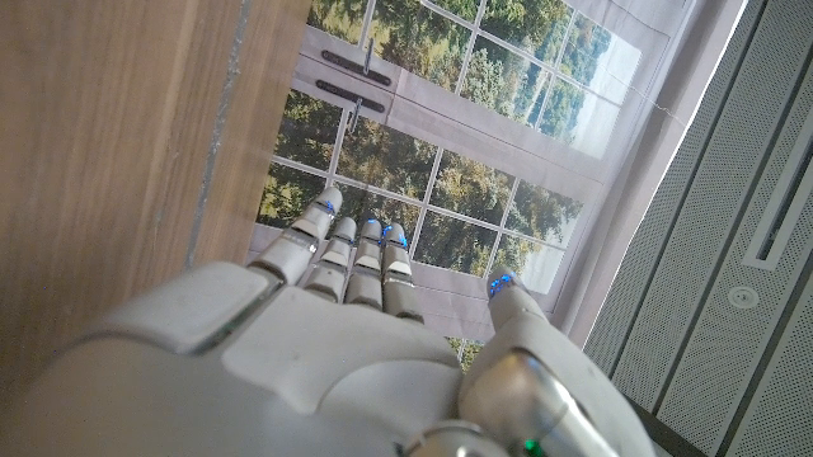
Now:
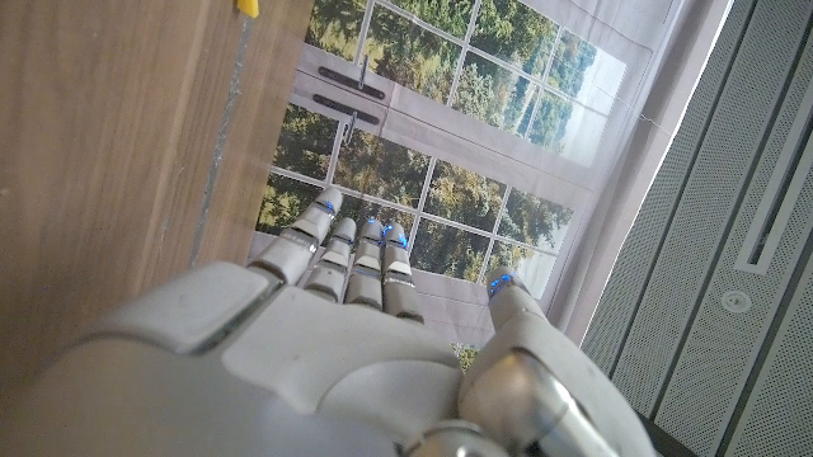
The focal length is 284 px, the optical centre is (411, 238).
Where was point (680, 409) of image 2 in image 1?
[681, 407]
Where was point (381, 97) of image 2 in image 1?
[387, 83]
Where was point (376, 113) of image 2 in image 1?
[382, 100]
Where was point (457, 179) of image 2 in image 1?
[465, 170]
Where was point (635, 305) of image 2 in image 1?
[639, 300]
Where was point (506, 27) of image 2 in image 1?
[518, 10]
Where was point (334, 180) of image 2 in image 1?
[338, 171]
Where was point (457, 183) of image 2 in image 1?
[465, 174]
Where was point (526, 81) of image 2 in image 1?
[538, 68]
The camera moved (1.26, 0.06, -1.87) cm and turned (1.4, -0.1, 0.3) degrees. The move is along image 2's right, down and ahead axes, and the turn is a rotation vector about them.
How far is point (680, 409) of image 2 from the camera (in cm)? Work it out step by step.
In image 1: (681, 407)
Lens distortion: small, but non-square pixels can throw off triangulation
Depth: about 106.9 cm
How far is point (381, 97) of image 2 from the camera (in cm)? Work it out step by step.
In image 1: (387, 83)
Lens distortion: small, but non-square pixels can throw off triangulation
Depth: about 55.3 cm
